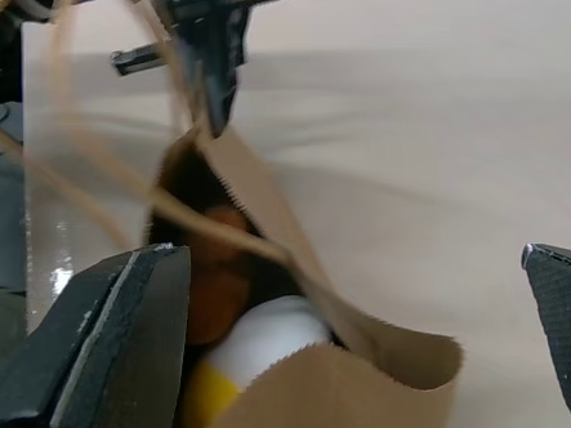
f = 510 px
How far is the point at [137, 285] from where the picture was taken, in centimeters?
7.3 centimeters
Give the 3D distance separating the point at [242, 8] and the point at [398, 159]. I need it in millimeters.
174 millimeters
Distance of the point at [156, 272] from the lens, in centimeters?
7.8 centimeters
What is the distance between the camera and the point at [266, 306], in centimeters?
25.8 centimeters
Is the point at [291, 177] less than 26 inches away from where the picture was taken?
yes
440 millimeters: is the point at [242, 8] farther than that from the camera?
no
